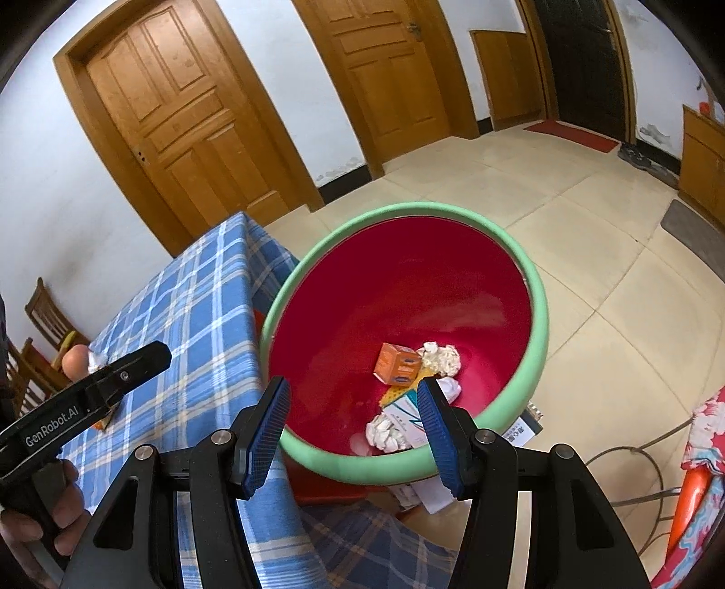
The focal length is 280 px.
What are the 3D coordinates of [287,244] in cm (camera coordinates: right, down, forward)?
(-38.3, -36.2, 149.1)

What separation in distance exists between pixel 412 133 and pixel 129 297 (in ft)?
7.492

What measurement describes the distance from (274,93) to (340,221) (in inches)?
32.51

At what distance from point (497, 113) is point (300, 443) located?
2445 millimetres

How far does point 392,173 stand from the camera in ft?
5.337

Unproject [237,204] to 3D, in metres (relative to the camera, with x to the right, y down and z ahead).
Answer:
(-0.770, -0.690, 1.612)

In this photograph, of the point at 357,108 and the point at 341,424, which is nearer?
the point at 341,424

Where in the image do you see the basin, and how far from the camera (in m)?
(535, 295), 0.152 m

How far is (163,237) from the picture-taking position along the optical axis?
1335 mm

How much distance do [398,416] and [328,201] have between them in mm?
1553

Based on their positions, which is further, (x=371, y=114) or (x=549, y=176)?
(x=371, y=114)

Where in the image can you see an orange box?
(399, 365)

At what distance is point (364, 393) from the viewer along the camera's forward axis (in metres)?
0.379

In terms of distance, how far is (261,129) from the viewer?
1.366 meters

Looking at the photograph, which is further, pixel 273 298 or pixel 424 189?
pixel 424 189

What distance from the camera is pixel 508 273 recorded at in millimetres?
204

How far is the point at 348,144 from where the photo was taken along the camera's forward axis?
1448 mm

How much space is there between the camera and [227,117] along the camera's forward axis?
123.3cm

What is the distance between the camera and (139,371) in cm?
12.0
